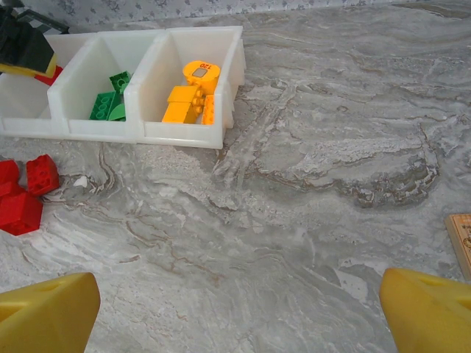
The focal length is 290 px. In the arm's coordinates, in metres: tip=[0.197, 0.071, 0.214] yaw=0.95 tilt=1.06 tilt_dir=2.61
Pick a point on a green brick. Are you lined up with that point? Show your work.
Green brick: pixel (107, 101)
Going straight down, the gripper lands at: (276, 342)
Error right in the image ≈ -0.226 m
Error up in the image ≈ 0.328 m
Image right, in the arm's axes = (cos(yaw), sin(yaw)) = (cos(0.95), sin(0.95)) = (0.582, 0.813)
Image up, in the arm's axes = (-sin(yaw), cos(yaw)) = (-0.813, 0.582)
Move = error right × image right + error up × image up = -0.226 × (0.582, 0.813) + 0.328 × (-0.813, 0.582) = (-0.398, 0.007) m
Goal = tip + move = (0.197, 0.071) + (-0.398, 0.007) = (-0.201, 0.078) m
Length of the move = √((-0.398)² + 0.007²) = 0.398 m
Lined up (within 0.02 m)? 0.398 ≥ 0.02, so no
